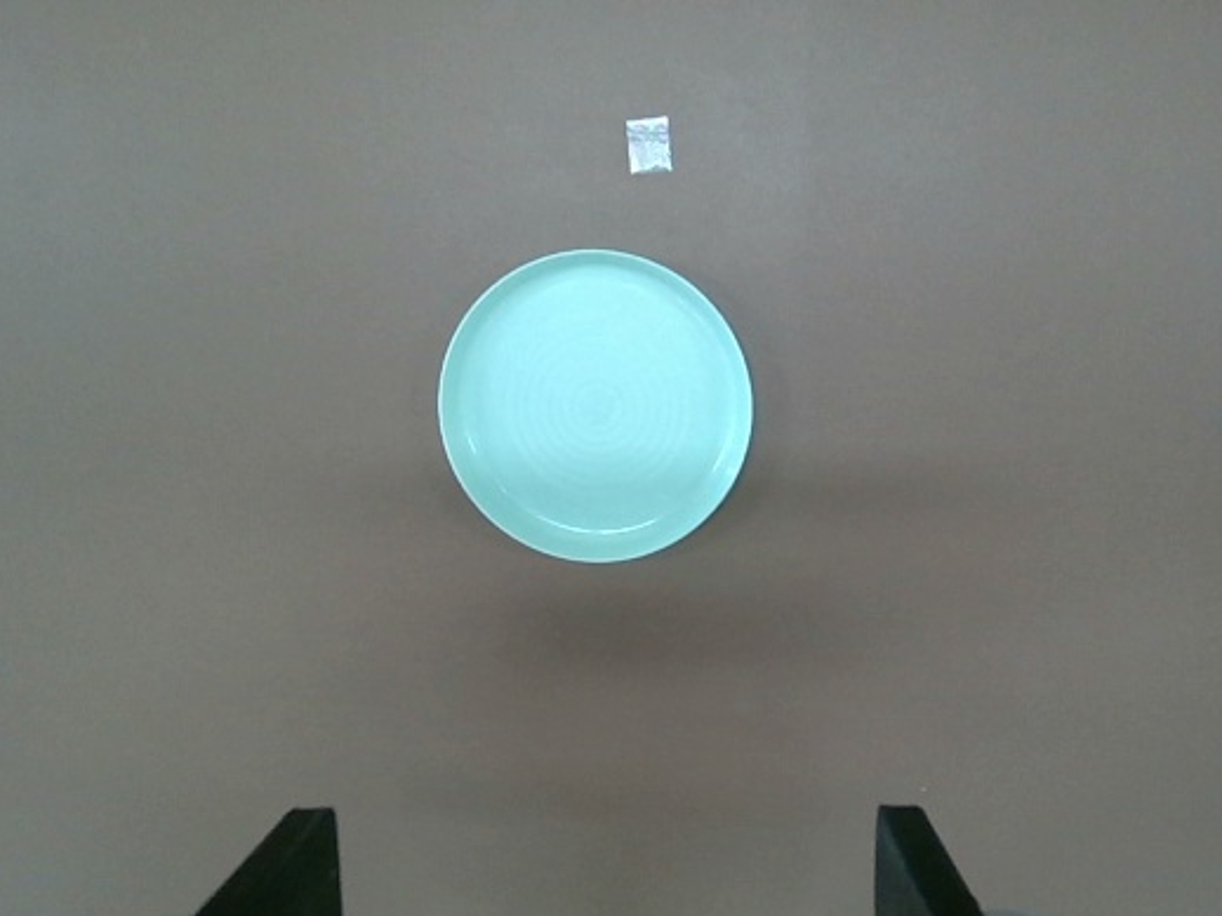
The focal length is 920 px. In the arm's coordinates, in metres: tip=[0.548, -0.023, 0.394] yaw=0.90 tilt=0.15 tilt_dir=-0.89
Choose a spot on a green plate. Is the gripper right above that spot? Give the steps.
Green plate: pixel (594, 377)
Spot straight below the gripper: (670, 433)
Gap right in the image ~ -0.045 m
Gap up in the image ~ 0.034 m
Image right, in the arm's axes = (cos(yaw), sin(yaw)) = (cos(0.90), sin(0.90)) = (0.622, 0.783)
Image up, in the arm's axes = (-sin(yaw), cos(yaw)) = (-0.783, 0.622)
Move = gap right * image right + gap up * image up = -0.045 * (0.622, 0.783) + 0.034 * (-0.783, 0.622) = (-0.055, -0.014) m
New position = tip + move = (0.548, -0.023) + (-0.055, -0.014) = (0.493, -0.037) m
Length of the move = sqrt((-0.055)**2 + (-0.014)**2) = 0.057 m
Lined up (within 0.02 m)? 0.057 >= 0.02, so no
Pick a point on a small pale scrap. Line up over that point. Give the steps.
Small pale scrap: pixel (646, 133)
Spot straight below the gripper: (670, 433)
Gap right in the image ~ -0.012 m
Gap up in the image ~ 0.171 m
Image right, in the arm's axes = (cos(yaw), sin(yaw)) = (cos(0.90), sin(0.90)) = (0.622, 0.783)
Image up, in the arm's axes = (-sin(yaw), cos(yaw)) = (-0.783, 0.622)
Move = gap right * image right + gap up * image up = -0.012 * (0.622, 0.783) + 0.171 * (-0.783, 0.622) = (-0.141, 0.097) m
New position = tip + move = (0.548, -0.023) + (-0.141, 0.097) = (0.407, 0.074) m
Length of the move = sqrt((-0.141)**2 + 0.097**2) = 0.171 m
Lined up to begin with (within 0.02 m)? 0.171 >= 0.02, so no
